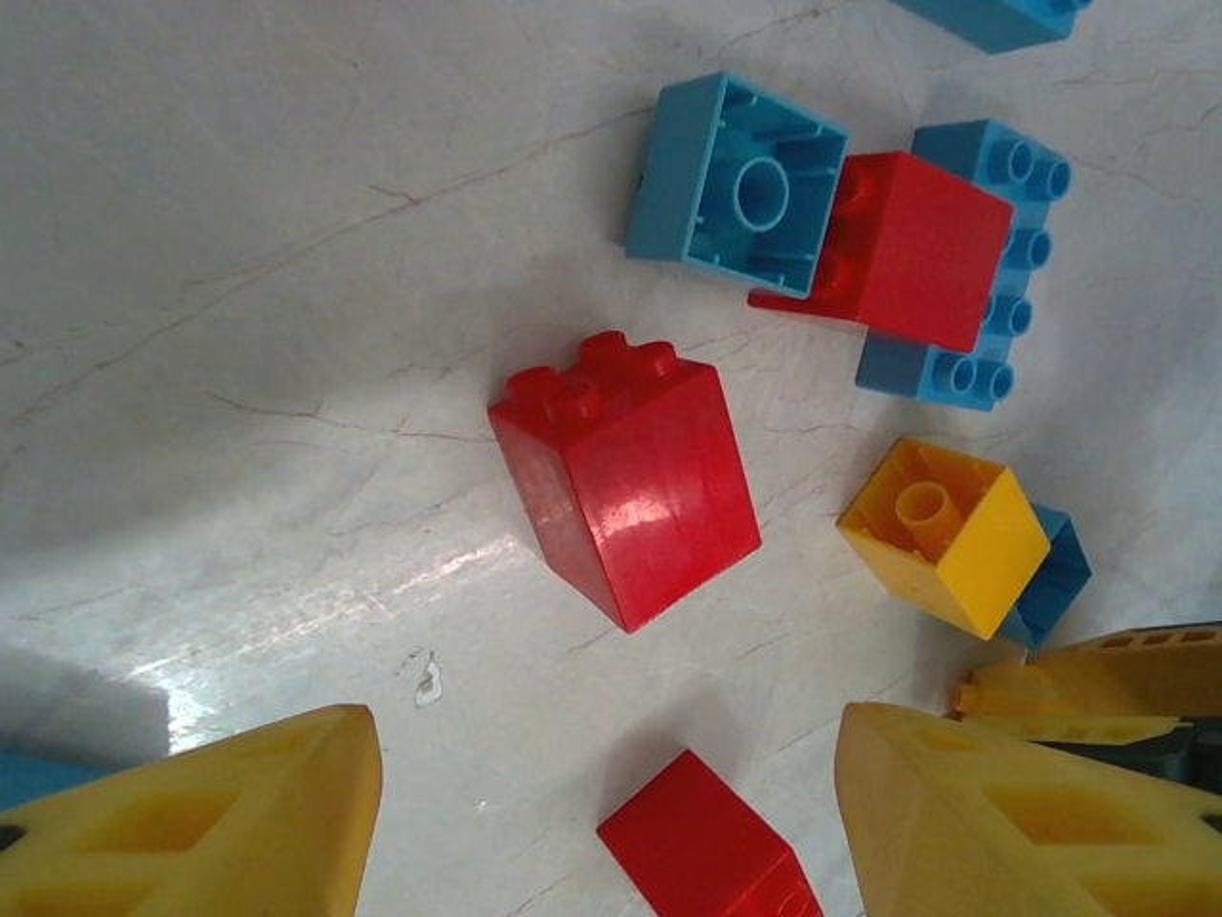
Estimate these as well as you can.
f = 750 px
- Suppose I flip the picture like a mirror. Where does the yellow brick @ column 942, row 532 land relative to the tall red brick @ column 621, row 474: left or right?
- Left
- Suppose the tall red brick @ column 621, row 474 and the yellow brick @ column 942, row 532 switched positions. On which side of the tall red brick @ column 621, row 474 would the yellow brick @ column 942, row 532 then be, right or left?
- Left
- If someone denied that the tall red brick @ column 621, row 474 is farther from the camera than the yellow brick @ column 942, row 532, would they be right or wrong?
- Right
